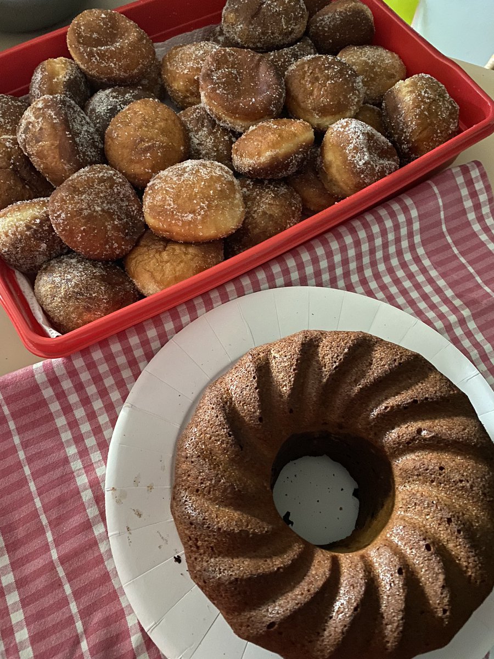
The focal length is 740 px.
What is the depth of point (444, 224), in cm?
64.8
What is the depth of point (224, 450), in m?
0.495
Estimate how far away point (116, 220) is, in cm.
55.5
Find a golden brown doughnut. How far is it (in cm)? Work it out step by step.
Location: (82, 290)
Opposite edges: (34, 293), (135, 288)
Size in pixels = sqrt((135 - 34)^2 + (293 - 288)^2) = 101 px
Real size ≈ 7.6 cm
Depth = focal length * real size / size in pixels = 740 * 7.6 / 101 = 55.7 cm
